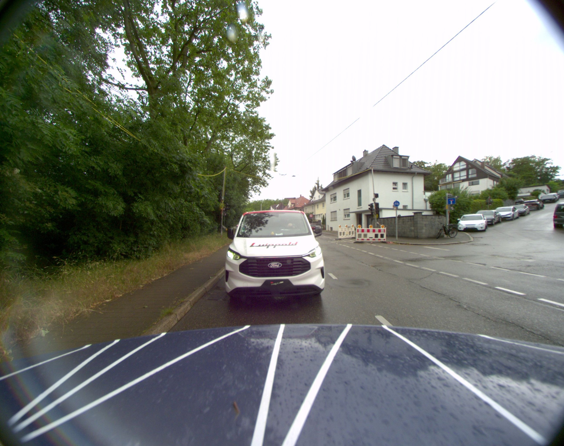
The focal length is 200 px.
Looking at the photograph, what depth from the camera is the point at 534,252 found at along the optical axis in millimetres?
8990

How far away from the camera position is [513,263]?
7124 mm

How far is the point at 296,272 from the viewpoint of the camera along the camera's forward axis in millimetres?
3373

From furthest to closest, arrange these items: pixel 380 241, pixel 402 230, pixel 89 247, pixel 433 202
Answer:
pixel 433 202 > pixel 402 230 > pixel 380 241 > pixel 89 247

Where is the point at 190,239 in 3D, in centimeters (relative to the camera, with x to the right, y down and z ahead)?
(-531, 79, 1134)

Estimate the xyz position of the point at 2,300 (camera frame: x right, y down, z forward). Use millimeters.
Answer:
(-4749, 1274, 3352)

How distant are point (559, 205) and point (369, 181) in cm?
1461

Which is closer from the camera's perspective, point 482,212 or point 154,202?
point 154,202

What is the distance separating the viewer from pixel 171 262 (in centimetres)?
645

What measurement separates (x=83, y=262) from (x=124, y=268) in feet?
3.28

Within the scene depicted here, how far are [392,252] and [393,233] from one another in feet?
24.5

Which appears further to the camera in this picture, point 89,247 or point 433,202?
point 433,202

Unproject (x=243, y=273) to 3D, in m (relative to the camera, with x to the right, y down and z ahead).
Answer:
(-0.66, 0.81, 3.34)

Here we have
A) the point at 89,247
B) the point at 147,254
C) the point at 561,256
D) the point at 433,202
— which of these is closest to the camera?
the point at 89,247

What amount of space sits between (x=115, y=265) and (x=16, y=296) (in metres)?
2.87

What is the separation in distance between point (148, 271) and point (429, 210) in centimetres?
2534

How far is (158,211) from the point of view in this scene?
5634 millimetres

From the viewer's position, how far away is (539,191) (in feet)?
169

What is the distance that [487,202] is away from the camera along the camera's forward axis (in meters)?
27.0

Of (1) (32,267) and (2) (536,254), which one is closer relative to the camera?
(1) (32,267)

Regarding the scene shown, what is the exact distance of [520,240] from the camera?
12243 mm

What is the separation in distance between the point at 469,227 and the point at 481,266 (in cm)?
1394

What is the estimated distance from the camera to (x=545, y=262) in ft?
23.4
